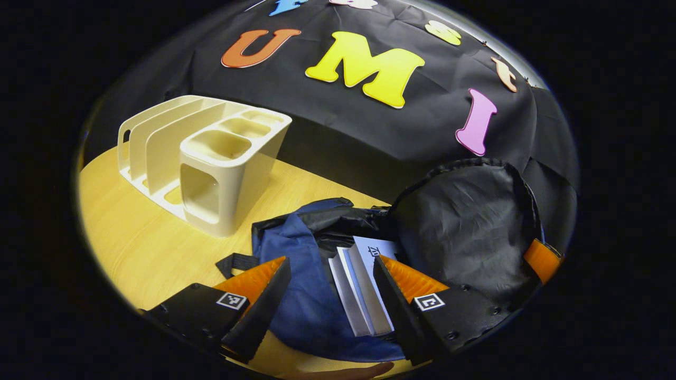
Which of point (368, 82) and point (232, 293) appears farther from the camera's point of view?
point (368, 82)

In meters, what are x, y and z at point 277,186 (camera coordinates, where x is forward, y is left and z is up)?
(0.422, 0.159, 0.017)

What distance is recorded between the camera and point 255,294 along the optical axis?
0.074 metres

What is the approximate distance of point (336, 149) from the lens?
19.73 inches

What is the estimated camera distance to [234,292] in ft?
0.226

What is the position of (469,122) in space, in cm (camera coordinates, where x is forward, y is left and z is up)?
(37.0, -43.8, 26.3)

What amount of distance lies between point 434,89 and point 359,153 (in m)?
0.381

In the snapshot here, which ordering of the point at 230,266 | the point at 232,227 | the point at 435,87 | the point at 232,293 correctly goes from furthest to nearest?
the point at 435,87 > the point at 232,227 > the point at 230,266 > the point at 232,293

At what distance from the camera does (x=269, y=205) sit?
35.2 cm

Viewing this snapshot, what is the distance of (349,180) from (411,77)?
463mm

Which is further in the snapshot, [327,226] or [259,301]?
[327,226]

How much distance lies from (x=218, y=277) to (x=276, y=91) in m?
0.569

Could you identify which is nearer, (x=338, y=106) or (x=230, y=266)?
(x=230, y=266)

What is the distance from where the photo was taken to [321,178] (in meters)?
0.552

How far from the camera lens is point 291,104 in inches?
17.29

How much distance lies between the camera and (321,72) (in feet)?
1.296

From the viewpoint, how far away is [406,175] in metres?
0.524

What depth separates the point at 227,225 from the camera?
214 millimetres

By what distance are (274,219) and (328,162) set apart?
1.019 ft

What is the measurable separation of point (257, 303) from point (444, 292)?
4.15 inches

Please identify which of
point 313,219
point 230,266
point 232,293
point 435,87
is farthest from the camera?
point 435,87

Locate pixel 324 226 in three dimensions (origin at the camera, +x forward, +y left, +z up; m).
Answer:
(0.310, 0.024, -0.073)

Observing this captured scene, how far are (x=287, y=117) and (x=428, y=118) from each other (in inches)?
16.17
